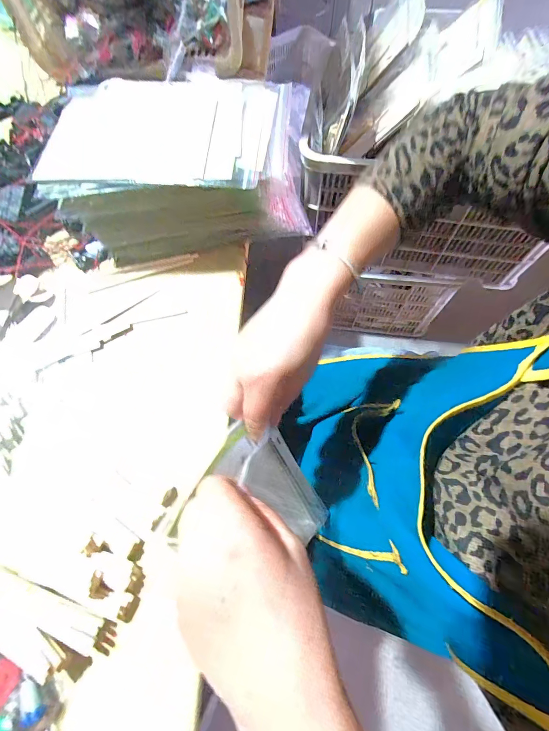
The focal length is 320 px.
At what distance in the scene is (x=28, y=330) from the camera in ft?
1.27

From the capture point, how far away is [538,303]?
24.4 cm

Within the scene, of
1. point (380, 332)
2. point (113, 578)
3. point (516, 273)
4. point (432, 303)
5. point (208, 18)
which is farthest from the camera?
point (380, 332)

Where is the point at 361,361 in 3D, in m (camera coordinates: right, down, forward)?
(0.141, -0.007, 0.522)

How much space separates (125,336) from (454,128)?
0.38 meters

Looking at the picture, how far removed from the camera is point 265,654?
15.9 centimetres

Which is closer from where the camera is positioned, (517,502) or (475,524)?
(517,502)

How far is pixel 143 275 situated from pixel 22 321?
5.99 inches

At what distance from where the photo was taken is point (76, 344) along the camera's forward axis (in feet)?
1.26

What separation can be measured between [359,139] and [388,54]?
0.17 metres

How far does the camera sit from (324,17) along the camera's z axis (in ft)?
6.44

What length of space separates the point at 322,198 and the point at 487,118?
50.5 centimetres

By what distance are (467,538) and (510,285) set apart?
86.1 centimetres

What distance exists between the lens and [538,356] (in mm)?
218

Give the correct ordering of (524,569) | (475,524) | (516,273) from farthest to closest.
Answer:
(516,273)
(475,524)
(524,569)

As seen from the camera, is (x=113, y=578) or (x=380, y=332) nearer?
(x=113, y=578)

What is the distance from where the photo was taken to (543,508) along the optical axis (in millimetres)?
186

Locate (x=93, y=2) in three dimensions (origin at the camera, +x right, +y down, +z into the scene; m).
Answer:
(-0.307, -0.618, 0.549)

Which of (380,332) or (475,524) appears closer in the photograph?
(475,524)

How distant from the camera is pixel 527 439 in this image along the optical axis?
0.22 m

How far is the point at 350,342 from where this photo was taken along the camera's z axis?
120.6cm

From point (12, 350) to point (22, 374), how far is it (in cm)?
3.5

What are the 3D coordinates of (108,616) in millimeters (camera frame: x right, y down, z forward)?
(-141, 213, 273)
